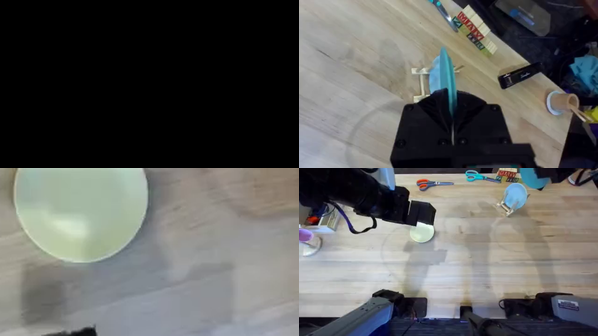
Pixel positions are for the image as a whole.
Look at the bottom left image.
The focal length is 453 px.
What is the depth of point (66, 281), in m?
0.409
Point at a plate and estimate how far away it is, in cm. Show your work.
Pixel: (80, 193)
Edges: (12, 194), (147, 194)
Apparent span = 147 - 12 = 135 px
True span ≈ 11.6 cm
Distance = focal length × true span / apparent span = 453 × 11.6 / 135 = 38.9 cm
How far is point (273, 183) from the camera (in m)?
0.411
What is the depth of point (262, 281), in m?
0.426
